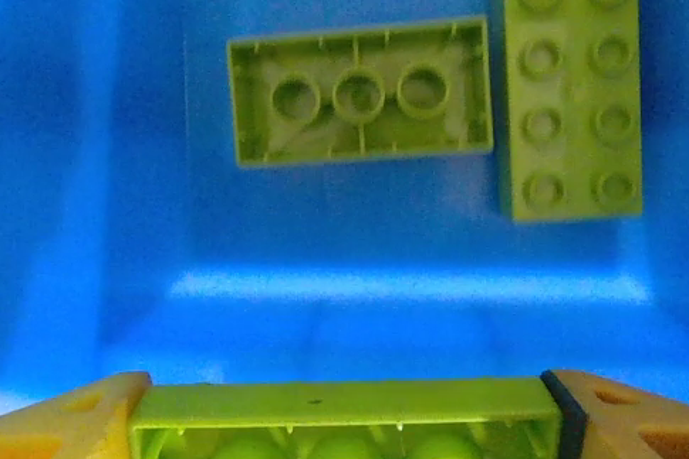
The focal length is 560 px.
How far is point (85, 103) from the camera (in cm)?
12.2
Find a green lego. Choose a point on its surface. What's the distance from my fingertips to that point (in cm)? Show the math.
Where the fingertips would meet: at (348, 405), depth: about 9.3 cm
Green lego: at (568, 154), depth: about 13.6 cm
Ahead = object depth - fingertip depth = 13.6 - 9.3 = 4.3 cm
Right of the fingertips: about 5.5 cm
Down from the fingertips: about -4.5 cm
Total distance = sqrt(ahead^2 + right^2 + down^2) = sqrt(4.3^2 + 5.5^2 + (-4.5)^2) = 8.3 cm
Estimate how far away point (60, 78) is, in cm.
11.5
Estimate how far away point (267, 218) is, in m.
0.16
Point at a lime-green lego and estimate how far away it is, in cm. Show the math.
Location: (421, 456)
Edges: (132, 456), (556, 456)
Span in the image = 556 - 132 = 424 px
Real span: about 6.1 cm
Distance from the camera = focal length * real span / span in the image = 560 * 6.1 / 424 = 8.1 cm
